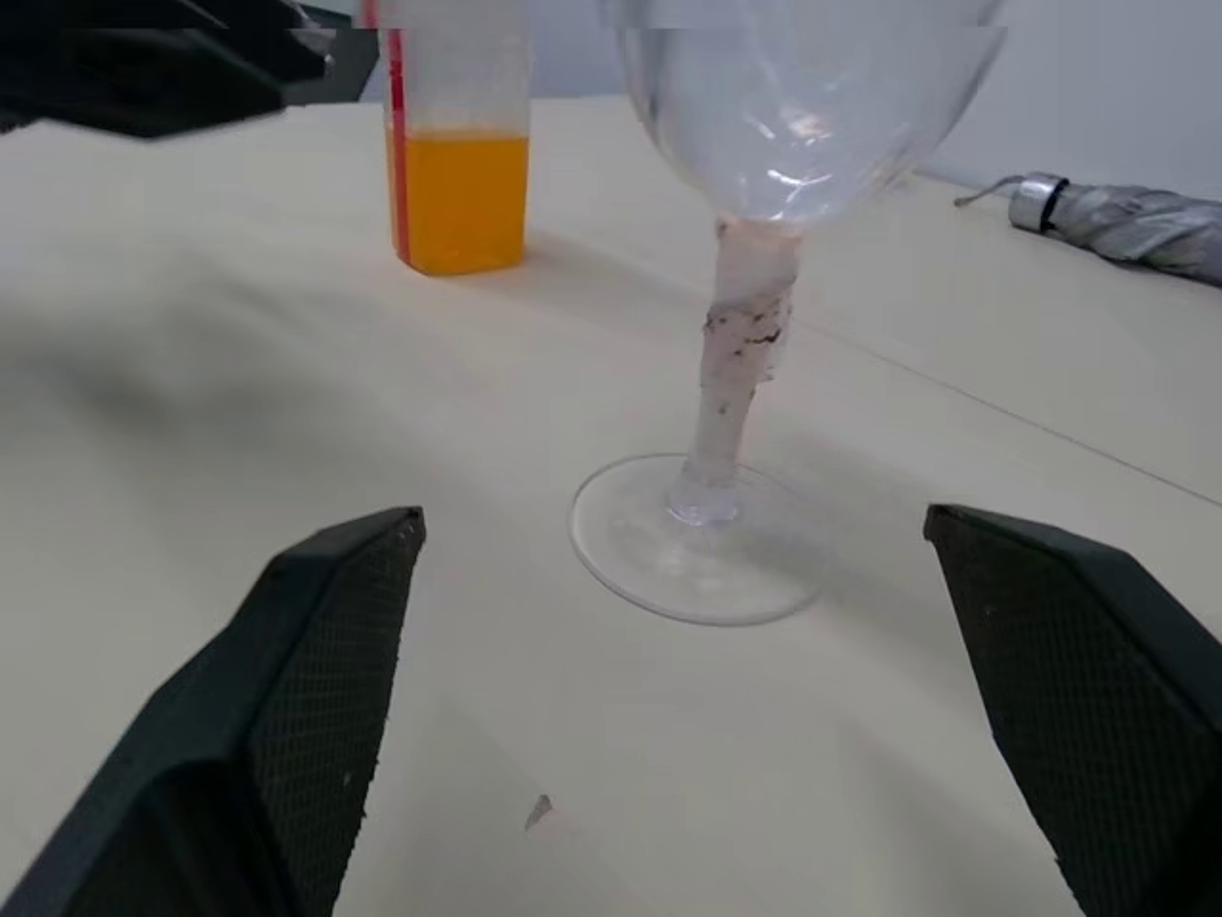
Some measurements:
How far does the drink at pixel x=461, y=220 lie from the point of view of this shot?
About 329 millimetres.
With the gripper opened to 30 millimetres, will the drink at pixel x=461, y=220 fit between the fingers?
No.
